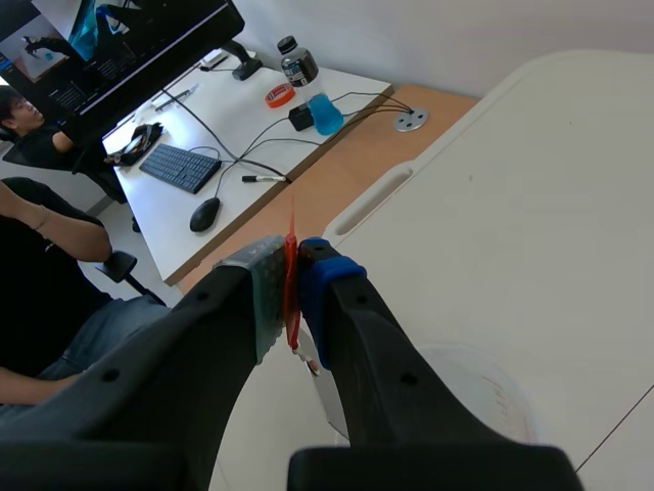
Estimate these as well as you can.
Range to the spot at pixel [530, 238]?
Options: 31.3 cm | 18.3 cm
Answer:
31.3 cm
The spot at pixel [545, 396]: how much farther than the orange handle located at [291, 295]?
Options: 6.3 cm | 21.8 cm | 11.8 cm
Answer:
11.8 cm
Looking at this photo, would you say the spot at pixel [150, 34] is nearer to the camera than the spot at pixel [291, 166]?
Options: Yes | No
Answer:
No
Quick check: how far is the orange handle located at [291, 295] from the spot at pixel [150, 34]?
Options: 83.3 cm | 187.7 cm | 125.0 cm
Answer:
125.0 cm
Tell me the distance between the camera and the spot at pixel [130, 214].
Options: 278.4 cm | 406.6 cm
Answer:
278.4 cm
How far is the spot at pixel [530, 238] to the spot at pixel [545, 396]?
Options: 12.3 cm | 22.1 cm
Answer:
12.3 cm
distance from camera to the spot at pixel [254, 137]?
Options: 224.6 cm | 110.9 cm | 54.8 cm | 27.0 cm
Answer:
110.9 cm
